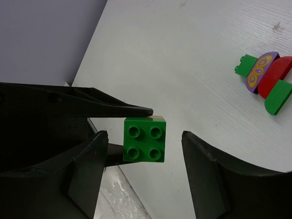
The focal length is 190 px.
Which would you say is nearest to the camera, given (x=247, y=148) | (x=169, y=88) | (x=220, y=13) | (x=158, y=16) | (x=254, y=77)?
(x=254, y=77)

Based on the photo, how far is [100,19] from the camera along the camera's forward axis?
1.969 feet

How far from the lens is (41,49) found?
60.6 centimetres

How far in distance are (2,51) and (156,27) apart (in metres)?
0.468

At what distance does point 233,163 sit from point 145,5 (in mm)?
487

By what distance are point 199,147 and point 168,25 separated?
14.92 inches

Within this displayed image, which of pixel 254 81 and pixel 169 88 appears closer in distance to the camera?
pixel 254 81

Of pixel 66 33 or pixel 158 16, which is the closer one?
pixel 158 16

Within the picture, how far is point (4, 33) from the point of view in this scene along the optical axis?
1.714 ft

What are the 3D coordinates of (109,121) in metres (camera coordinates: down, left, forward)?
(0.034, 0.106, 0.543)

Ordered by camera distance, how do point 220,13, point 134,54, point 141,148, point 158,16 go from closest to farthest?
1. point 141,148
2. point 220,13
3. point 158,16
4. point 134,54

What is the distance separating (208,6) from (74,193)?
39.4 centimetres

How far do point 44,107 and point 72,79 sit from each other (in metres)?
0.661

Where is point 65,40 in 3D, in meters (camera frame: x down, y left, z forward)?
(-0.238, 0.275, 0.632)

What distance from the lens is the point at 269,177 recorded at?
0.044m

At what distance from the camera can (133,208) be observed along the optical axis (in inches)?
18.18

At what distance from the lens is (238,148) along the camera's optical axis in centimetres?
31.2

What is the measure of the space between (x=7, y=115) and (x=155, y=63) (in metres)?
0.354

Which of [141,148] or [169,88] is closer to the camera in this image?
[141,148]

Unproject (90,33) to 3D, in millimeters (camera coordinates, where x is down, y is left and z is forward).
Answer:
(-272, 200, 666)

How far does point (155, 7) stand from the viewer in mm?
446

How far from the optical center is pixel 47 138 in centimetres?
16.0

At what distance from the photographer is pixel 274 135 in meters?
0.280
